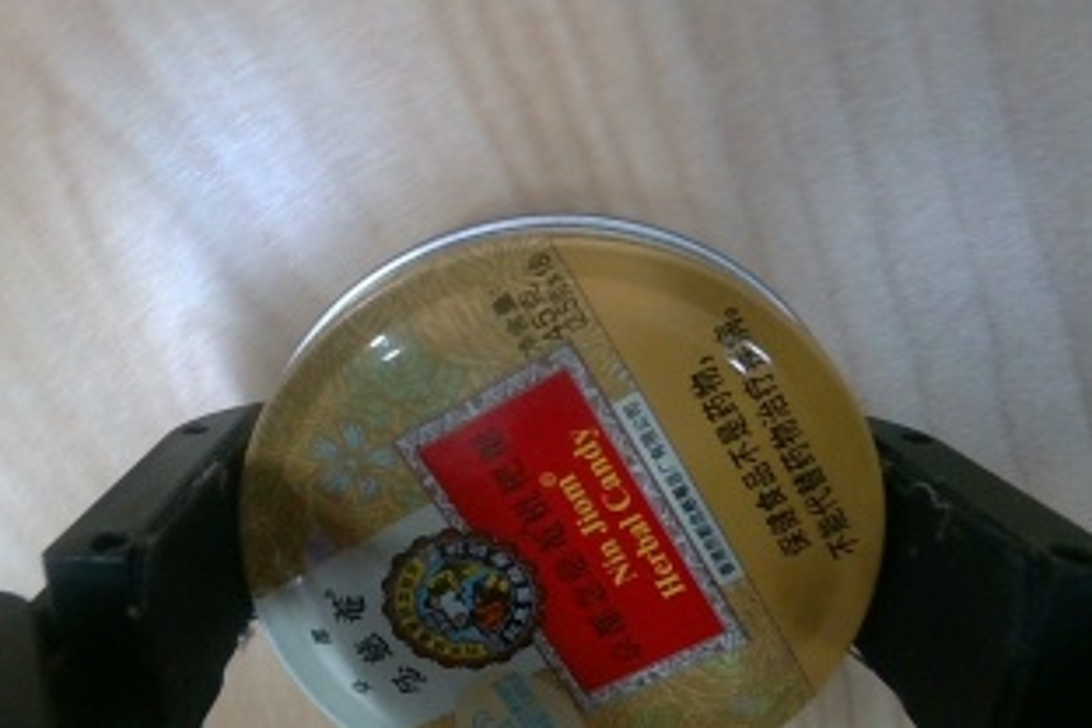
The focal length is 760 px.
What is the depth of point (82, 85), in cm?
9.2
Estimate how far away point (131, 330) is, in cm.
10.3
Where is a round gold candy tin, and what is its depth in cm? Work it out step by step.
Position in the image: (565, 481)
Endpoints: (243, 509), (880, 509)
Apparent size = 880 − 243 = 637 px
Physical size ≈ 6.3 cm
Distance from the camera = focal length × physical size / apparent size = 760 × 6.3 / 637 = 7.5 cm
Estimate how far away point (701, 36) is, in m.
0.09
